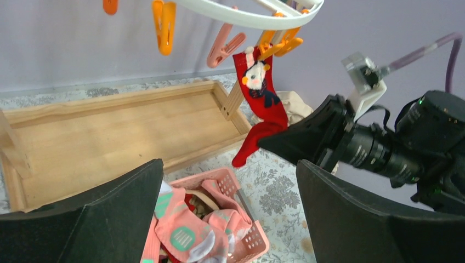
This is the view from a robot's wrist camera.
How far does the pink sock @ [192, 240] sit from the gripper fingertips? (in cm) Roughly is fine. 38 centimetres
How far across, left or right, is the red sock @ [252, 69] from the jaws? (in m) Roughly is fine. Right 0.03 metres
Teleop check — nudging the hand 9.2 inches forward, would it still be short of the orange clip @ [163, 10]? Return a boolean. False
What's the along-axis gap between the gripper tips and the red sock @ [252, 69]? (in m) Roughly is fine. 0.20 metres
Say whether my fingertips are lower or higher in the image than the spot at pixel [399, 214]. Higher
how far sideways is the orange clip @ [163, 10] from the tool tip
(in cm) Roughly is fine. Left 7 centimetres
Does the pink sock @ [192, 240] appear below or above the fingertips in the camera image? Below
